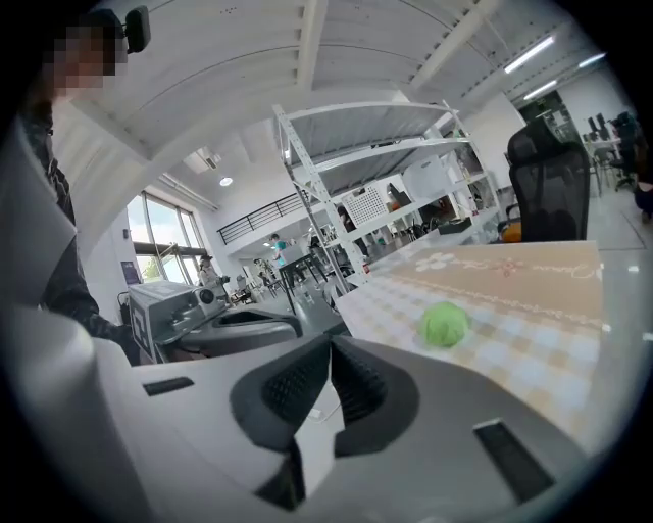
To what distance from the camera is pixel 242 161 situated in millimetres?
5188

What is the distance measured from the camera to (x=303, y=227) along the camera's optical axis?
22.180ft

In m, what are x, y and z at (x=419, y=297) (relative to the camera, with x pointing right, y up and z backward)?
(0.286, -0.124, -0.428)

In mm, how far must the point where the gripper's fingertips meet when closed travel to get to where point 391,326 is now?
351

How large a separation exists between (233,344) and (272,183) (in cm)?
727.8

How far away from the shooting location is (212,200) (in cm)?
565.8

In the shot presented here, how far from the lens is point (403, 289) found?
0.525 metres

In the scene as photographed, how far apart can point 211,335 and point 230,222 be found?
24.716 feet

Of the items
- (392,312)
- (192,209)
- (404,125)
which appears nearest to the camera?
(392,312)

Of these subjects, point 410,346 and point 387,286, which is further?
point 387,286

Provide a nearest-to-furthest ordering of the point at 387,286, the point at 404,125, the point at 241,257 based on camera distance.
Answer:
the point at 387,286
the point at 404,125
the point at 241,257

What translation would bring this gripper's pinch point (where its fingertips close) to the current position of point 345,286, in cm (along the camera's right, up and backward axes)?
(16.9, -21.0, -128.0)

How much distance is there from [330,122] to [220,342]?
1370 mm

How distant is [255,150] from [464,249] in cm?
707.4

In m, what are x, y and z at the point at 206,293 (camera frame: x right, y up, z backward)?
(-0.140, -0.042, -0.149)

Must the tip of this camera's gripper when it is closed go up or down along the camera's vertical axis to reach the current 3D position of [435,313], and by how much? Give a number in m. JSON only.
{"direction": "down", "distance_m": 0.058}

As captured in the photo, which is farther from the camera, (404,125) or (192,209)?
(192,209)

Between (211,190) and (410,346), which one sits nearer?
(410,346)

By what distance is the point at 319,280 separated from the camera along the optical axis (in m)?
3.571

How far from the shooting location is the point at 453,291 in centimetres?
35.9

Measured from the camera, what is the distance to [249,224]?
6257 millimetres

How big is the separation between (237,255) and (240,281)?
2211 mm

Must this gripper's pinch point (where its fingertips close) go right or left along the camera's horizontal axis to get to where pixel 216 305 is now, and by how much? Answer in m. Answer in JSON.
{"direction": "left", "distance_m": 0.122}

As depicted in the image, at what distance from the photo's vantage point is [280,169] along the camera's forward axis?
605.6 centimetres

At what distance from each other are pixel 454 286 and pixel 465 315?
179 mm

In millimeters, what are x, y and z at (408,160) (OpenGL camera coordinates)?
(800, 958, -1272)

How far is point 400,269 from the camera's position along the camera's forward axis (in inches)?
28.52
